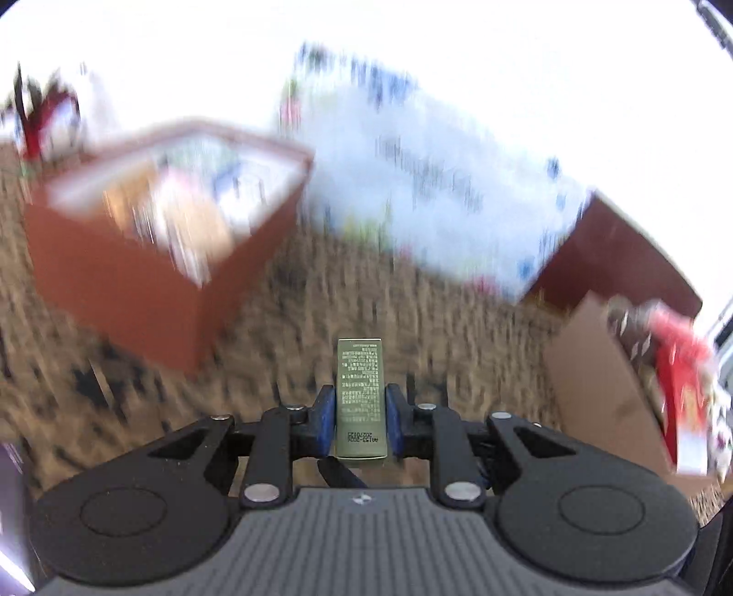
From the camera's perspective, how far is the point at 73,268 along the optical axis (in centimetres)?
17.7

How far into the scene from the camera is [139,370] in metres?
0.215

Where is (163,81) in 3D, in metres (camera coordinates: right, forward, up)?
(-0.320, 0.389, 0.370)

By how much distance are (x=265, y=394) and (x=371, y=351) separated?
129 millimetres

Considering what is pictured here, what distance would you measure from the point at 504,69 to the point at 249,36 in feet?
1.223

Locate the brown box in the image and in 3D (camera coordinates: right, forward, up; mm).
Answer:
[151, 284], at (-129, 181, 15)

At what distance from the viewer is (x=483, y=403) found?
32.9 centimetres

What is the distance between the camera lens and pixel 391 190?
47.7cm

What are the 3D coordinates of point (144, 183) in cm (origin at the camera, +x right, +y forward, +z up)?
(-18.5, 23.2, 10.7)

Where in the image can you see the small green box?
(360, 394)

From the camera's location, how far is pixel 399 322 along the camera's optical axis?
0.381 metres

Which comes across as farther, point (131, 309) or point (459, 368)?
point (459, 368)

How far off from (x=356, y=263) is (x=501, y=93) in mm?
333

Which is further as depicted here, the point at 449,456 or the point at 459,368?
the point at 459,368

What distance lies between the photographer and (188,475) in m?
0.060

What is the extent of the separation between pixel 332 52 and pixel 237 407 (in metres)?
0.440

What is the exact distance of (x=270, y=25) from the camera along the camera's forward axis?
0.348 m

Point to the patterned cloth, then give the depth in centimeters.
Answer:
[298, 312], 33.4 centimeters

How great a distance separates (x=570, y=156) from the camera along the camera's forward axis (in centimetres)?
43.0

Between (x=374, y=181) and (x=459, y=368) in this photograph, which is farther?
(x=374, y=181)

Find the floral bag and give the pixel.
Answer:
(422, 206)
